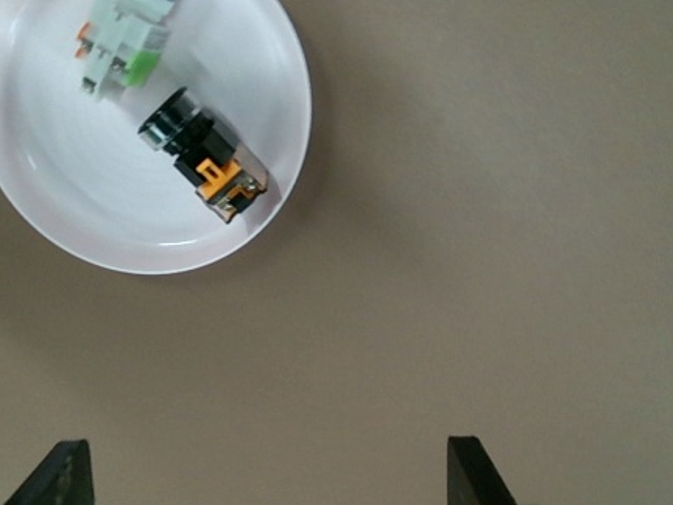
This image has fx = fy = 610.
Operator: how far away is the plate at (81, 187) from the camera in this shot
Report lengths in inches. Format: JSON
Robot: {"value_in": 13.4}
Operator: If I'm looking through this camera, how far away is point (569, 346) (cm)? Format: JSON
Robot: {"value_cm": 35.8}
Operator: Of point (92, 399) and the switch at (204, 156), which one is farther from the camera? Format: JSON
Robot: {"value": "point (92, 399)"}
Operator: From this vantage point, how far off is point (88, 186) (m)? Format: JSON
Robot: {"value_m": 0.339}
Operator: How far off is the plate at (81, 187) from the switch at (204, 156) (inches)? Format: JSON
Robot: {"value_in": 3.6}
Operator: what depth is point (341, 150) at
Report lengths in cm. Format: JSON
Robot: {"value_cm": 33.0}
